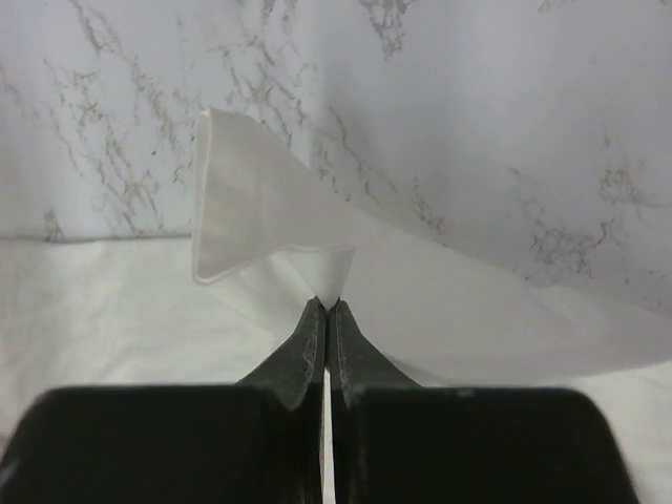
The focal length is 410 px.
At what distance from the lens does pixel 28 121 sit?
1.132 feet

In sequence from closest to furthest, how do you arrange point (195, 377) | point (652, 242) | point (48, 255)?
point (652, 242), point (195, 377), point (48, 255)

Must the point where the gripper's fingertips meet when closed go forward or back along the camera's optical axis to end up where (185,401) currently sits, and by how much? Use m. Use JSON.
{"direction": "back", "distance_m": 0.116}

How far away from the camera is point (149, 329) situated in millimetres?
342

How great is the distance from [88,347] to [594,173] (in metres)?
0.413

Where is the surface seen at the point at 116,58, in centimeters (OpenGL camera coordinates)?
(-16.7, 14.9, -31.1)

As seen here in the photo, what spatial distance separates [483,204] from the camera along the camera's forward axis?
0.827 ft

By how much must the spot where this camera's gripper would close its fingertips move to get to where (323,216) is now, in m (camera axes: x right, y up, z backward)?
(-0.005, 0.045, -0.131)

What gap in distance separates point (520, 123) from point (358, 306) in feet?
0.498

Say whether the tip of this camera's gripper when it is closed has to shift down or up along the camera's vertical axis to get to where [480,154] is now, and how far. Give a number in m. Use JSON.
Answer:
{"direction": "up", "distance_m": 0.080}

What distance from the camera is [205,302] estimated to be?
0.321 m

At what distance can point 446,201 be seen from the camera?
25.8cm

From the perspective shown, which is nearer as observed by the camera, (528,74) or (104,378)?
(528,74)

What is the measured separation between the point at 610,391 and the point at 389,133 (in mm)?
209

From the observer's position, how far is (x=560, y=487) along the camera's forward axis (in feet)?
0.095

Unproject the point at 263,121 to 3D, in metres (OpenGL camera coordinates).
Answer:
(-0.049, 0.091, -0.285)

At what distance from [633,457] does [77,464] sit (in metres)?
0.317

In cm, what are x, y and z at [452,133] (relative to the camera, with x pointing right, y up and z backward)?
(7.2, 7.3, -25.1)

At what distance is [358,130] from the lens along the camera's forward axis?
267mm

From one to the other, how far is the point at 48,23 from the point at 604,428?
0.431 metres

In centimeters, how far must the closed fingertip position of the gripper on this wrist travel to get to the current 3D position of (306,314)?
2.3

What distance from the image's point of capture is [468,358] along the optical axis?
267 mm

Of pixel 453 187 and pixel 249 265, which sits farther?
pixel 249 265

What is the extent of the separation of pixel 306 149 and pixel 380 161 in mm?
52

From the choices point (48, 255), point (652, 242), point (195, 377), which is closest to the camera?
point (652, 242)

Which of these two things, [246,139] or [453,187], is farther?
[246,139]

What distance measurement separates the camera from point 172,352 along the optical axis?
338 millimetres
